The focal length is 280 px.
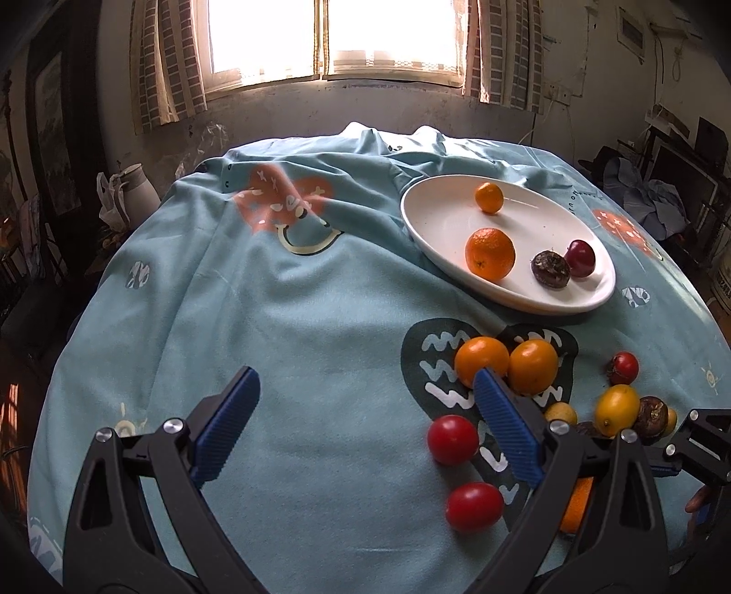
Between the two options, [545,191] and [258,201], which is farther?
[545,191]

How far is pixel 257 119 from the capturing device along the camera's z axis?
896 millimetres

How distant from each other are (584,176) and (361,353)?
4.807 ft

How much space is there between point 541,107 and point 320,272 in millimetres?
1097

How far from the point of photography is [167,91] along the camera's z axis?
62.9 centimetres

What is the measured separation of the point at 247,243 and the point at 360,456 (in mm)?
209

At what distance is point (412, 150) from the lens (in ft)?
1.63

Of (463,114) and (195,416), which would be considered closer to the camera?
(195,416)

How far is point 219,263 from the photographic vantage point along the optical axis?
241 millimetres

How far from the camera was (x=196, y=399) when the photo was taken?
156 millimetres

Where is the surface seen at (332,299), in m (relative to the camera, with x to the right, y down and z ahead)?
(-0.027, 0.008, 0.225)

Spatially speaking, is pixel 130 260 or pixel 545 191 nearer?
pixel 130 260

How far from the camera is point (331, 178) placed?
1.093 ft

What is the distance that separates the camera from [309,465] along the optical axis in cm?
13.5

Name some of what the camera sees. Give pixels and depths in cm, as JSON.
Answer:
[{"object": "dark brown fruit", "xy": [551, 268], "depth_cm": 22.1}, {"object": "blue patterned cloth", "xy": [274, 297], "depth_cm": 21.9}, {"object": "red fruit", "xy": [580, 258], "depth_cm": 22.5}, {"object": "white plate", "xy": [439, 215], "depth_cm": 31.4}, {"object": "white jug", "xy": [135, 190], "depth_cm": 60.7}]

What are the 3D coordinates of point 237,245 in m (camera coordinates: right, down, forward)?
(-0.127, -0.044, 0.256)

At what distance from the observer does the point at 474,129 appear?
969mm

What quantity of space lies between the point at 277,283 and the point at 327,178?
6.85 inches
